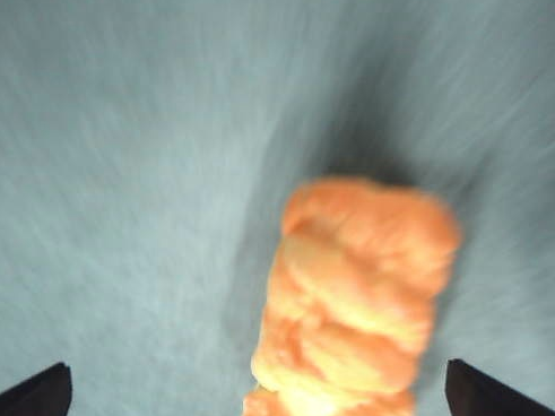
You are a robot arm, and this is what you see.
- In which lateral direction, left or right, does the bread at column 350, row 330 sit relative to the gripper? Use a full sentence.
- With respect to the fingers, the bread at column 350, row 330 is located on the right.
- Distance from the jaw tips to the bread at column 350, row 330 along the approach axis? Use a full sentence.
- Looking down the gripper's axis, the fingertips are behind the bread at column 350, row 330 by 3.2 centimeters.
